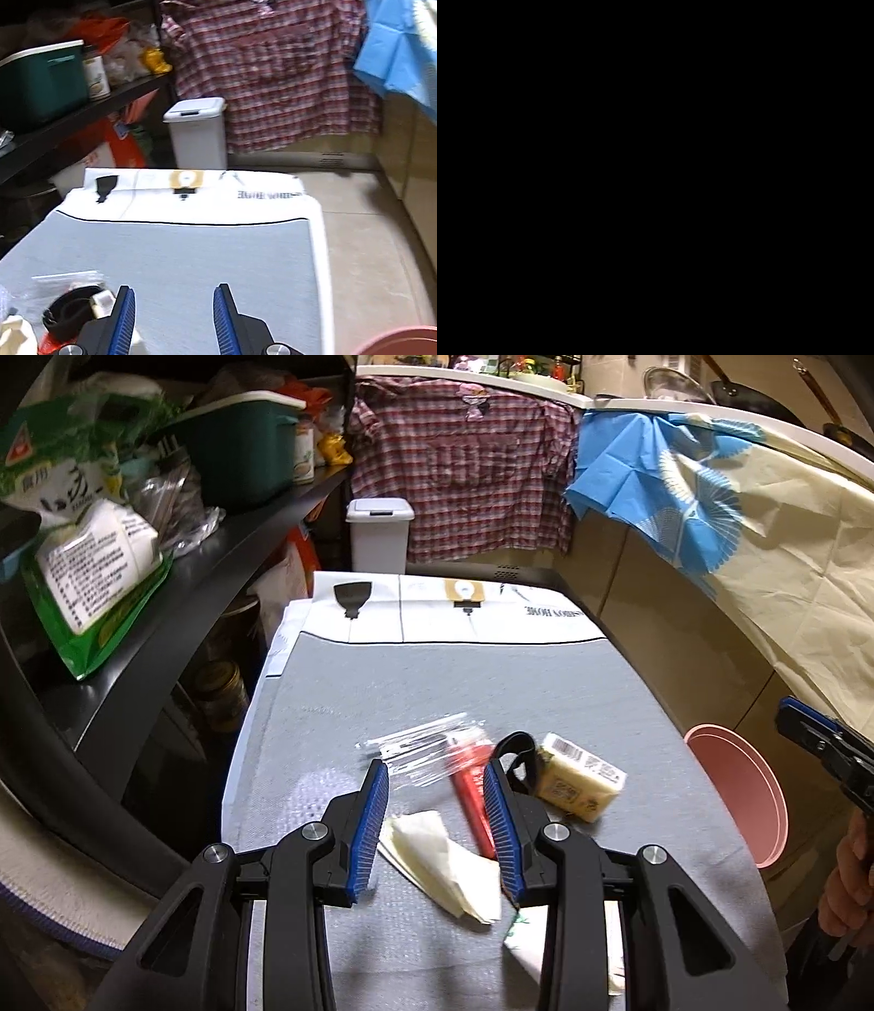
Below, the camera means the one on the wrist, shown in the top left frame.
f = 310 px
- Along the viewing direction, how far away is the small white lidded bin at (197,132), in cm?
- It's roughly 106.0 centimetres from the lens.
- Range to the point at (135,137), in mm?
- Looks like 1041 millimetres.
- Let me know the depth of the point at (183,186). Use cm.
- Maybe 53.6 centimetres.
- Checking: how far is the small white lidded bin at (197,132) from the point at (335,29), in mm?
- About 655 millimetres.
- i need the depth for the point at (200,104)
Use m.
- About 1.087 metres.
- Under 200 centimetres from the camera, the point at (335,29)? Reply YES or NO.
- YES
